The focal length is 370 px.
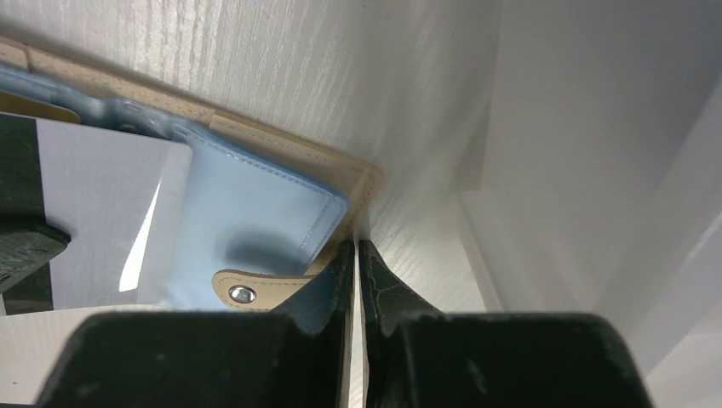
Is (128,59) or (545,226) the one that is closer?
(128,59)

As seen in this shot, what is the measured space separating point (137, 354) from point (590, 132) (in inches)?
4.84

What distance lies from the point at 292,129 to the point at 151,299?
0.096 metres

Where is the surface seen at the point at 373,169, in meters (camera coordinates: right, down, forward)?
(0.005, -0.012, 0.122)

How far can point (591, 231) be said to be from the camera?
0.129 metres

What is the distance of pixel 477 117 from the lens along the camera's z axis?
0.112 m

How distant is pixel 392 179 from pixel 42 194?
105 mm

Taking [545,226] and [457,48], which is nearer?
[457,48]

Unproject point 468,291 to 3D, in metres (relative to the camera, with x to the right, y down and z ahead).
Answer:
(0.052, 0.041, 0.176)

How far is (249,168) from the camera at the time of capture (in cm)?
11.3

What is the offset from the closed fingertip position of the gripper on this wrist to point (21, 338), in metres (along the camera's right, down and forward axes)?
(-0.160, 0.047, 0.026)

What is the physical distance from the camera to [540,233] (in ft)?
0.441

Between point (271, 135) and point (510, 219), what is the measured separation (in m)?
0.091

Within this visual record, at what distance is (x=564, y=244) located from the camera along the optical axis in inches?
5.28

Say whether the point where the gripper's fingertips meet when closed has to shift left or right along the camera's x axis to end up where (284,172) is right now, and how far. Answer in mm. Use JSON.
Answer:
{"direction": "left", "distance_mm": 22}

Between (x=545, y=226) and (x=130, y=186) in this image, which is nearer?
(x=130, y=186)

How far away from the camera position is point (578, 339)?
0.106 ft

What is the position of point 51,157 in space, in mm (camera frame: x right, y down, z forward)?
(-84, -13, 100)

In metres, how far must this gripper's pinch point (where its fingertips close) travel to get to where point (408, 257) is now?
0.024

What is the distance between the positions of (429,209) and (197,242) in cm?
8.4

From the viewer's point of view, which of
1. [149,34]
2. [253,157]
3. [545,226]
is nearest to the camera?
[149,34]

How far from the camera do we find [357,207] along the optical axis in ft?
0.430

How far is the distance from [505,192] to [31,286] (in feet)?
0.552

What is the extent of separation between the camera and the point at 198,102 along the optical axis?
0.102 m

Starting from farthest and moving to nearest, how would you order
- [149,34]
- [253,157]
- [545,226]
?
[545,226], [253,157], [149,34]

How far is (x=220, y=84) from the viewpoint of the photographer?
0.326 ft

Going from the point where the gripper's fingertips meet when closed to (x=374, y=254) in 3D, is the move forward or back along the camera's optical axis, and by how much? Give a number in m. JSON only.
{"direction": "back", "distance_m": 0.025}
